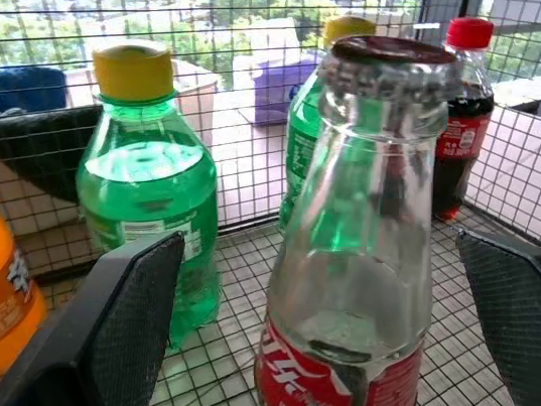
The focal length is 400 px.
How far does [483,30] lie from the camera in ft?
0.900

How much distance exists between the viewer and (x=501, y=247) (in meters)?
0.083

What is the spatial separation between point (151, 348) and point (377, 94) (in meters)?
0.069

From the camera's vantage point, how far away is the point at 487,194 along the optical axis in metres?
0.388

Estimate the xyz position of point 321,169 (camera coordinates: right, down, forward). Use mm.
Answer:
(13, -8, 102)

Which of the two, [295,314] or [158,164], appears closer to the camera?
[295,314]

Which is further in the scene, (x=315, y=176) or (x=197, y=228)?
(x=197, y=228)

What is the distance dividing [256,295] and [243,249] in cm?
5.2

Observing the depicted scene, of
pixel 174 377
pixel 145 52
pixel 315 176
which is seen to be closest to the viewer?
pixel 315 176

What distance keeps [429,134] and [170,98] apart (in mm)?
117

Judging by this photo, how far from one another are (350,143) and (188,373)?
187 mm

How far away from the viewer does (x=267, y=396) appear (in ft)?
0.417

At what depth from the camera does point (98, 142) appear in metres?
0.176

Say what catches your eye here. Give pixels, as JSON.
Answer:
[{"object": "glass bottle", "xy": [351, 265]}]

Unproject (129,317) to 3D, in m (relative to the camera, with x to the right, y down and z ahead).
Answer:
(-0.024, 0.020, 0.069)

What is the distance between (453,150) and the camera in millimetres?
306

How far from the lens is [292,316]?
11.0 centimetres

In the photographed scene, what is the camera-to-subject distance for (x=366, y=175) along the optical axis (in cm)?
9.3
